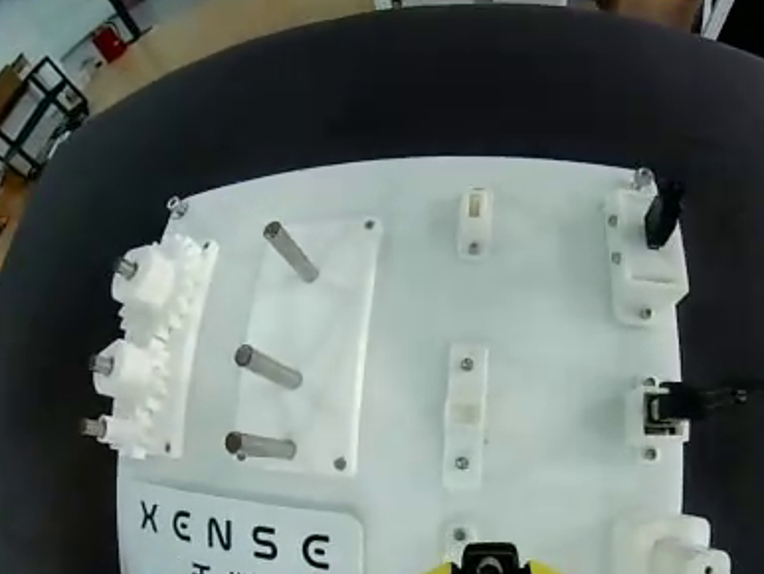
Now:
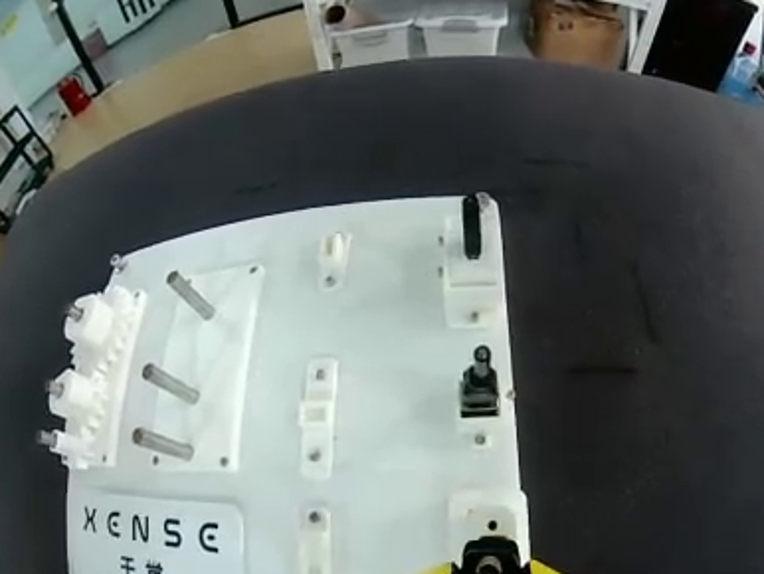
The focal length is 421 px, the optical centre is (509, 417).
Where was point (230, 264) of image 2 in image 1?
[335, 215]
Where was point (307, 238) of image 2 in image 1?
[438, 192]
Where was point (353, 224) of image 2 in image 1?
[494, 183]
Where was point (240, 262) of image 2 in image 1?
[349, 213]
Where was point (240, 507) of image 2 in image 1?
[359, 518]
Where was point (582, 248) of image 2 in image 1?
[737, 246]
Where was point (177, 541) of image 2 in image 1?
[271, 552]
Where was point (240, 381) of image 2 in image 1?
[358, 364]
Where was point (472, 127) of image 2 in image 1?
[609, 89]
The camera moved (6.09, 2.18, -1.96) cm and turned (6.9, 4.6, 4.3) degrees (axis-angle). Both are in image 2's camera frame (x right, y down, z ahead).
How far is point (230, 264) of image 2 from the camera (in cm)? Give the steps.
Same point in image 1: (335, 215)
Lens distortion: too large to triangulate
Depth by eye ≈ 20.4 cm
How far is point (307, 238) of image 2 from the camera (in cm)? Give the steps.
Same point in image 1: (438, 192)
Lens distortion: too large to triangulate
Depth by eye ≈ 21.3 cm
